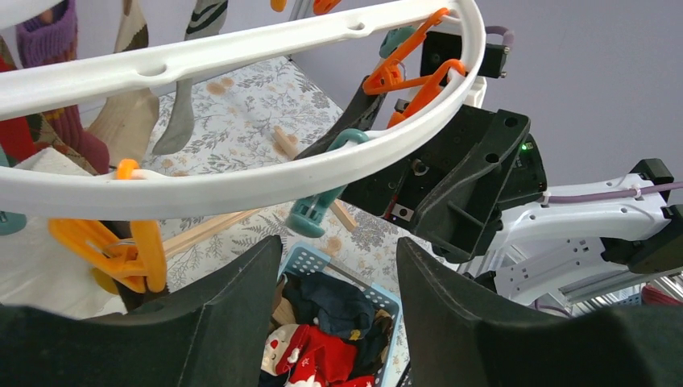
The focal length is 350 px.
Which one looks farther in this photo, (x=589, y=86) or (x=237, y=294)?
(x=589, y=86)

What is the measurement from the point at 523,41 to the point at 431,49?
0.54 metres

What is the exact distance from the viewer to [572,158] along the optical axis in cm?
73.1

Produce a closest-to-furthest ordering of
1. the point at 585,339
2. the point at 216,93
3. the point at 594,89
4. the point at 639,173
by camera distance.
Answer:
the point at 585,339
the point at 639,173
the point at 594,89
the point at 216,93

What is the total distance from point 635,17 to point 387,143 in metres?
0.70

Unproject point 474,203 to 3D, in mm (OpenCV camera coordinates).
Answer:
(87, 4, 228)

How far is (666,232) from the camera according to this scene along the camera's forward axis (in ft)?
1.19

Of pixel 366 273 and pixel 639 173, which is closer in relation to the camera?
pixel 639 173

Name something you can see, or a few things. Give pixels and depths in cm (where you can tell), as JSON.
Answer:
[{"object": "teal clip", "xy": [318, 205], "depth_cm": 15.4}, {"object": "orange clip", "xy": [121, 250]}]

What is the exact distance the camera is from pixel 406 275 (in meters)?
0.13

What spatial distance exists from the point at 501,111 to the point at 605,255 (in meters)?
0.33

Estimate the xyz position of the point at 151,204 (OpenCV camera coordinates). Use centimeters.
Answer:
(-5.9, 0.2, 10.6)

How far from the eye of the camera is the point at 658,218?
1.163 ft

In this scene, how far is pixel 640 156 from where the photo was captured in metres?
0.66

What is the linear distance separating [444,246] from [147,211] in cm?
15.7

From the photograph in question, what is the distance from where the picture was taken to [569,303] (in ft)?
2.81

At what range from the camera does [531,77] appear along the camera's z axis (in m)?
0.70

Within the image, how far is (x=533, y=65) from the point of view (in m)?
0.69
